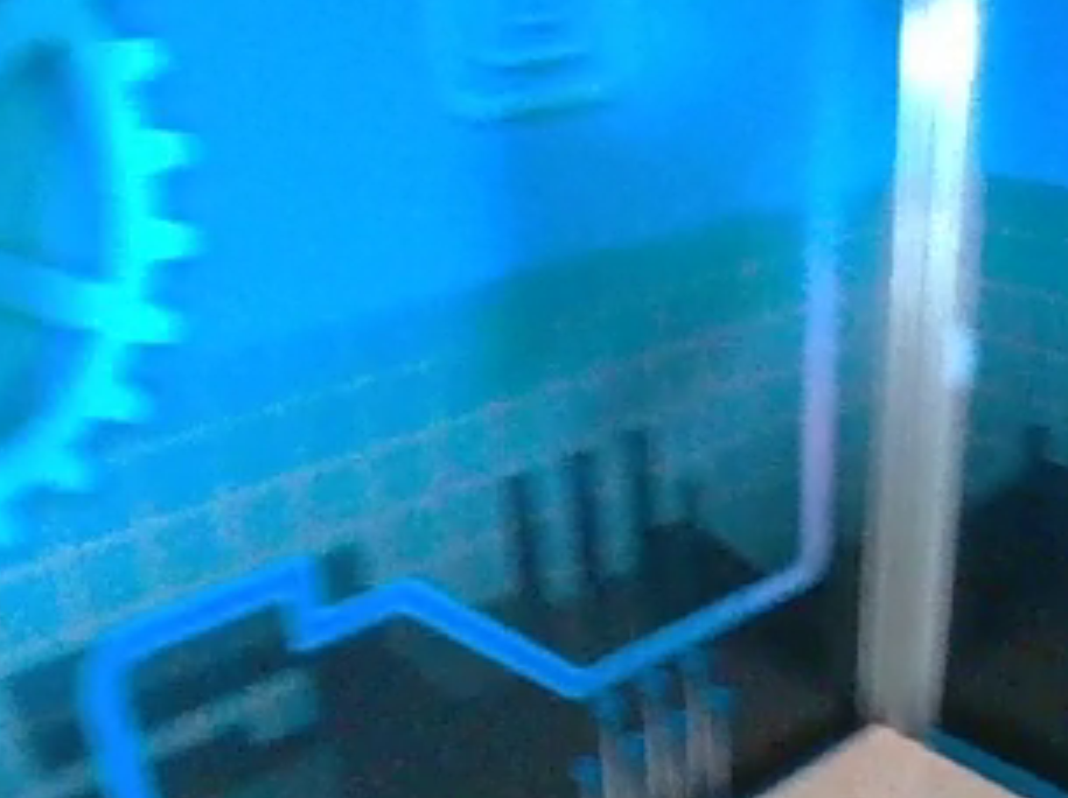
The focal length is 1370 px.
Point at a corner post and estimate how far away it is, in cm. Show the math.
Position in the image: (915, 239)
Endpoints: (889, 236), (977, 242)
Apparent span = sqrt((977 - 889)**2 + (242 - 236)**2) = 88 px
Real span ~ 5.5 cm
Depth = focal length * real span / apparent span = 1370 * 5.5 / 88 = 85.6 cm
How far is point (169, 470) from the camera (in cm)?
58.9
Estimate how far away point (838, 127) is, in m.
0.800
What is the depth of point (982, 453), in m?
0.910
